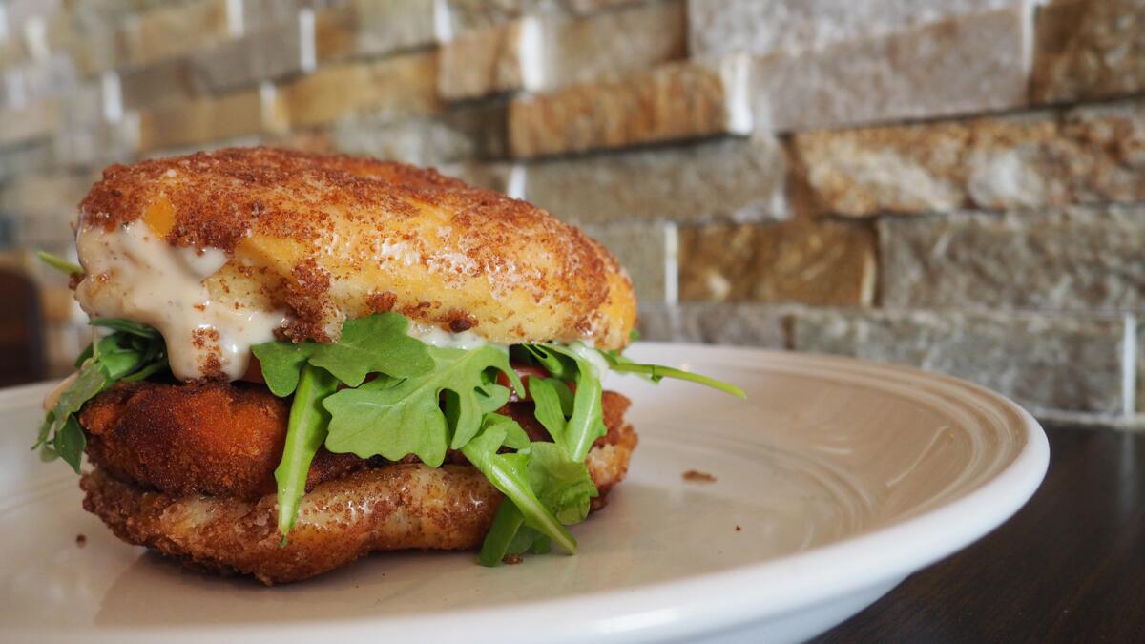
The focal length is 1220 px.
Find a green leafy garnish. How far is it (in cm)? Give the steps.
Pixel: (417, 406)
Edge pixels: (327, 444), (513, 372)
Apparent size = sqrt((513 - 327)^2 + (444 - 372)^2) = 199 px
Actual size: about 4.3 cm
Distance = focal length * actual size / apparent size = 1220 * 4.3 / 199 = 26.4 cm
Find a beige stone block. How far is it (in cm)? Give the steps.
Pixel: (985, 349)
Edge pixels: (792, 324), (1120, 368)
Apparent size = sqrt((1120 - 792)^2 + (368 - 324)^2) = 331 px
Actual size: about 12.1 cm
Distance = focal length * actual size / apparent size = 1220 * 12.1 / 331 = 44.6 cm
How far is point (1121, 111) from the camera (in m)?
0.41
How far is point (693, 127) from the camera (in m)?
0.52
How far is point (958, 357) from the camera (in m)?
0.46
